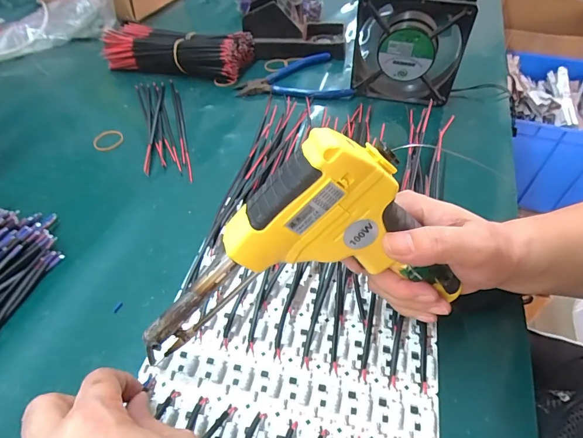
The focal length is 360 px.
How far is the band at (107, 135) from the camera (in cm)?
42.1
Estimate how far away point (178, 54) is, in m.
0.494
